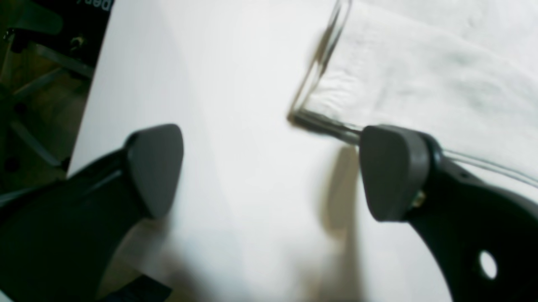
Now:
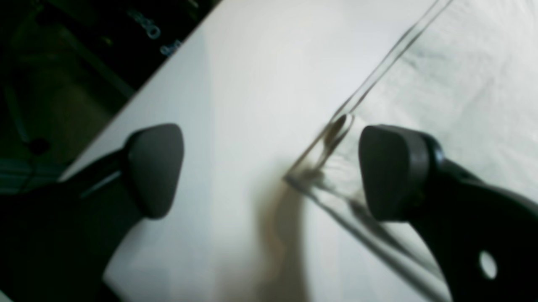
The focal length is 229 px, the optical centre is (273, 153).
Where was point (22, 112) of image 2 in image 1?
[45, 139]
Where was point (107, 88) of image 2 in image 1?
hidden
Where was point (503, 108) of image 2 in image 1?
out of view
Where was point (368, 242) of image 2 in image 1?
hidden
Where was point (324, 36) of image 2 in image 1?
out of view
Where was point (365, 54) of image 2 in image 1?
out of view
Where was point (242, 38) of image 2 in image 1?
out of view
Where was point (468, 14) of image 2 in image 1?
out of view
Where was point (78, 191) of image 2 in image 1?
on the gripper
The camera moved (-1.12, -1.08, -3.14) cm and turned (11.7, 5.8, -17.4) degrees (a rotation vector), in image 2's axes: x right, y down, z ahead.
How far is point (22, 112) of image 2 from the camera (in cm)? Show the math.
Match in image 1: (45, 139)
Lens distortion: too large to triangulate
Depth by eye ≈ 97.2 cm
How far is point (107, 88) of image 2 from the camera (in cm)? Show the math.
Match in image 1: hidden, so can't triangulate
Depth by eye ≈ 97.8 cm
